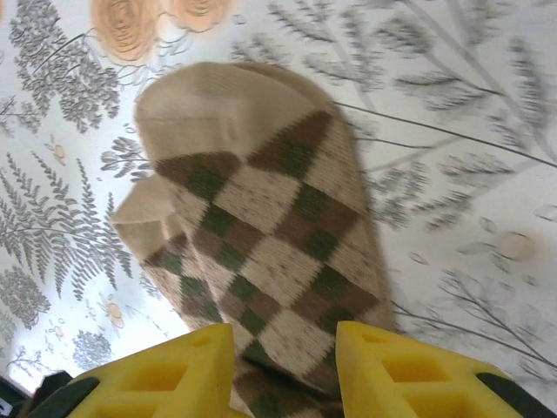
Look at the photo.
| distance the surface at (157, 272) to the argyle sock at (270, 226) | 7.2 centimetres |
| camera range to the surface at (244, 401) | 14.1 centimetres |
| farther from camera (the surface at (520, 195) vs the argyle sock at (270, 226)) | the argyle sock at (270, 226) |
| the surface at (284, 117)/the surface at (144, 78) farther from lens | the surface at (144, 78) |
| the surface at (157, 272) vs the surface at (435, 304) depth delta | 4.8 centimetres |
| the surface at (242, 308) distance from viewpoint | 14.6 centimetres |
